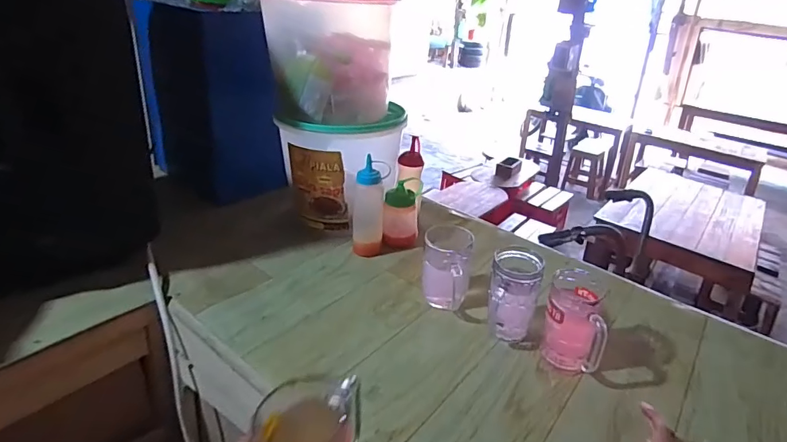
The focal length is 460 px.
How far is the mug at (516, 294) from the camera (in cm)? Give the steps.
Edges: (522, 247), (503, 341)
True size ≈ 14.1 cm
Size in the image = sqrt((522 - 503)^2 + (341 - 247)^2) = 96 px
Depth = focal length * true size / size in the image = 460 * 14.1 / 96 = 67.6 cm
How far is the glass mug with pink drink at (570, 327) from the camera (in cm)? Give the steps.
Edges: (583, 269), (569, 371)
True size ≈ 14.3 cm
Size in the image = sqrt((583 - 569)^2 + (371 - 269)^2) = 103 px
Depth = focal length * true size / size in the image = 460 * 14.3 / 103 = 63.9 cm
